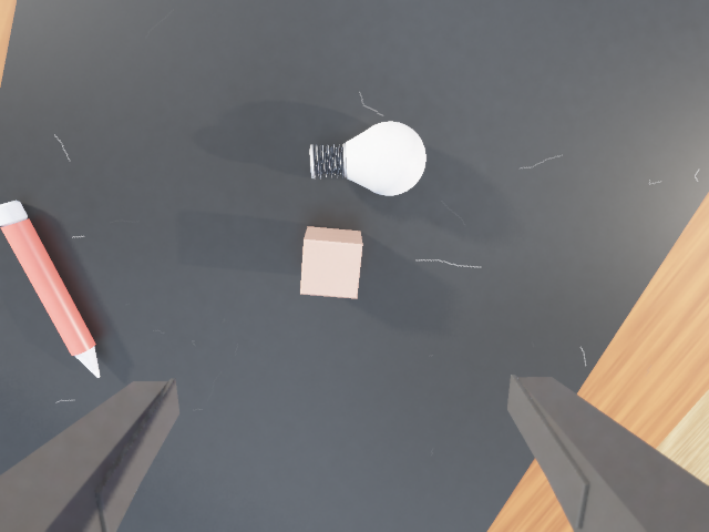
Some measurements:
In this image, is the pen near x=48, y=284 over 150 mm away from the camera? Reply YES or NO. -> YES
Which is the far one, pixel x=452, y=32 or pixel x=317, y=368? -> Probably pixel x=317, y=368.
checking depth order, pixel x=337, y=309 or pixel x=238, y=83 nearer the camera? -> Pixel x=238, y=83 is nearer the lens.
